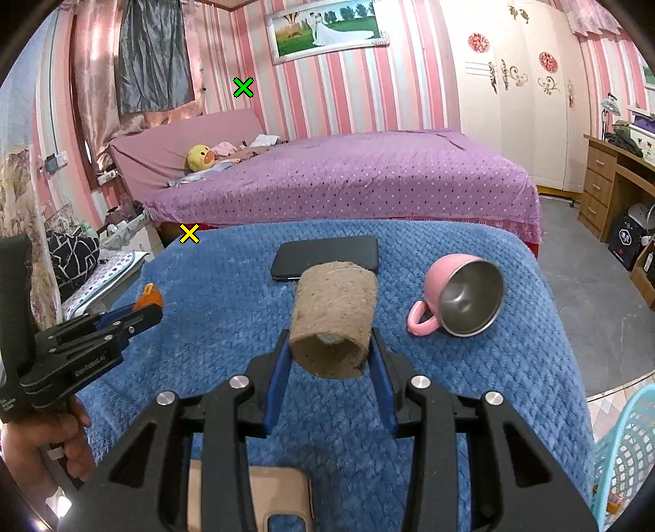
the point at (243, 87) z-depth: 94.4 in.
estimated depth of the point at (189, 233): 21.7 in.
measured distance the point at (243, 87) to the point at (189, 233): 115.1 in.
